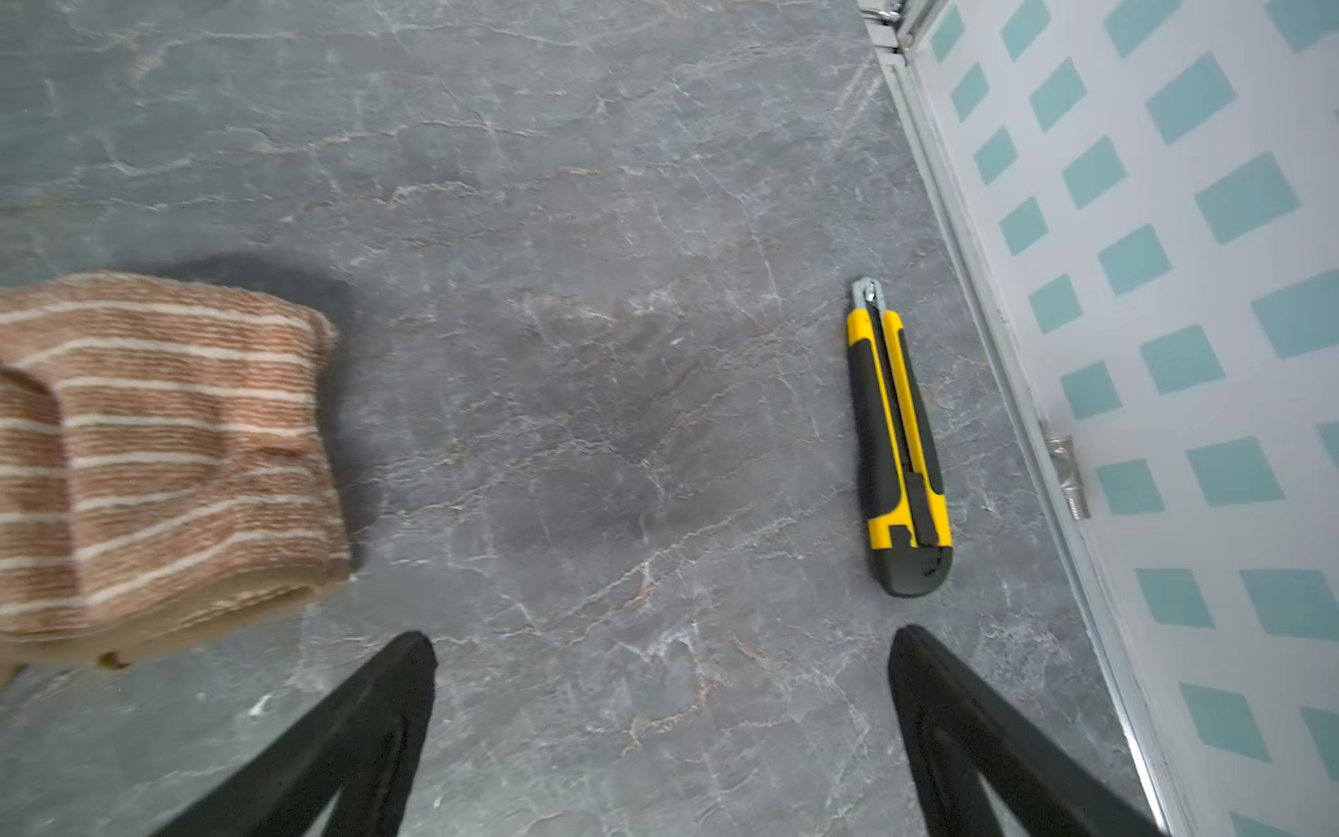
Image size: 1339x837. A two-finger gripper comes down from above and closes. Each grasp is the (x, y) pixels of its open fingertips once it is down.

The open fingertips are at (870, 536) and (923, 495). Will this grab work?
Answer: No

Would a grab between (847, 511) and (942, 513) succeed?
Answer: Yes

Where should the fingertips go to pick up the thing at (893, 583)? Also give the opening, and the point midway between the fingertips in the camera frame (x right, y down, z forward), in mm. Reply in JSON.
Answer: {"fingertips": [[821, 459], [958, 469]], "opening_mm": 81, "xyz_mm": [124, 29, 249]}

